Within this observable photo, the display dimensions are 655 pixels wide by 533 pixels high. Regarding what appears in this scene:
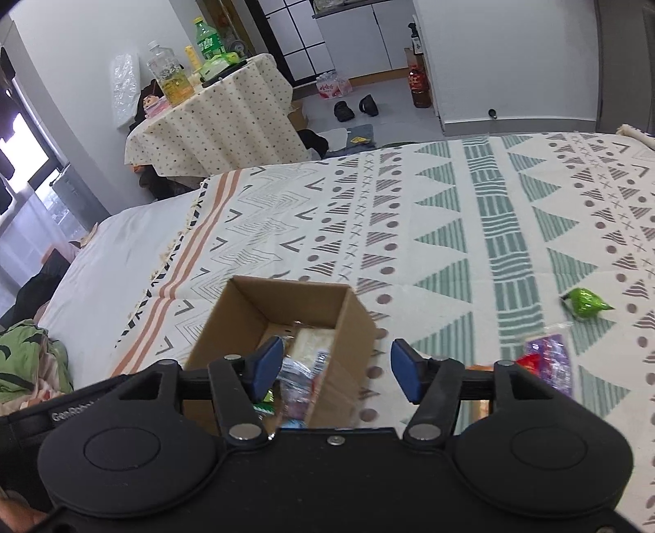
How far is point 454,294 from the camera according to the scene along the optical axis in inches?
13.56

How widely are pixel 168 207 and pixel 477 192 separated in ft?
2.762

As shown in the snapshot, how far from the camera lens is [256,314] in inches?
14.86

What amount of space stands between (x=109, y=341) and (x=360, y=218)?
58.9 cm

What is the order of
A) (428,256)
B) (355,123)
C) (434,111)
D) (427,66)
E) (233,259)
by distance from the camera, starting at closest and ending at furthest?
1. (428,256)
2. (233,259)
3. (427,66)
4. (434,111)
5. (355,123)

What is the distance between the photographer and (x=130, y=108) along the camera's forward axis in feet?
4.083

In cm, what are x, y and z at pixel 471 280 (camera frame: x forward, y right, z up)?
(34.9, 16.6, -1.4)

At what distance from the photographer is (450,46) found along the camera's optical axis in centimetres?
108.0

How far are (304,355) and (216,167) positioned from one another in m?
0.726

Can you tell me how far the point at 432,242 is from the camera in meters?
0.413

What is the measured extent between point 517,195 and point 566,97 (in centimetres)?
134.7

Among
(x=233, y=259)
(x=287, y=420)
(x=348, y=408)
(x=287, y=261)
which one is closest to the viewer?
(x=348, y=408)

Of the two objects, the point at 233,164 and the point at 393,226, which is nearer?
the point at 393,226

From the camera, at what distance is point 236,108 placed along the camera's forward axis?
0.764 m

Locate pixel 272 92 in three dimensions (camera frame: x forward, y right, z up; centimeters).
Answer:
(84.4, -20.4, 56.2)

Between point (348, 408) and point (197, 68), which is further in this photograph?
point (197, 68)

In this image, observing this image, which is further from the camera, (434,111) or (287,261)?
(434,111)

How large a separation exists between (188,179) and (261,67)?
2.194 ft

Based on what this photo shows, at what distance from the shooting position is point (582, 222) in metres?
0.333

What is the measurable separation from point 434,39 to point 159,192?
1512 millimetres

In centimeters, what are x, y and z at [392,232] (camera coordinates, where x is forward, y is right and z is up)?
(44.9, 8.5, 5.5)

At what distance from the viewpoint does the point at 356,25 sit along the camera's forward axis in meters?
1.944

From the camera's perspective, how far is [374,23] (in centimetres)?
190.4
